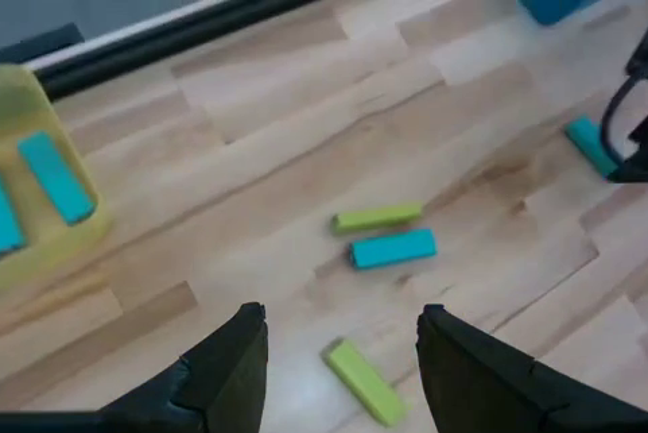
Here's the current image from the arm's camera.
Please, the length of the cyan block at (55, 177), in centimeters?
Around 7.8 centimetres
How far from the camera would you say the cyan block at (55, 177) is, in centimeters?
Around 33.3 centimetres
How wide is the cyan block at (55, 177) where the fingers would close on it, in centimeters?
Around 2.4 centimetres
what depth is the yellow-green block at (356, 371) at
In centimeters, please.
Around 35.2 centimetres
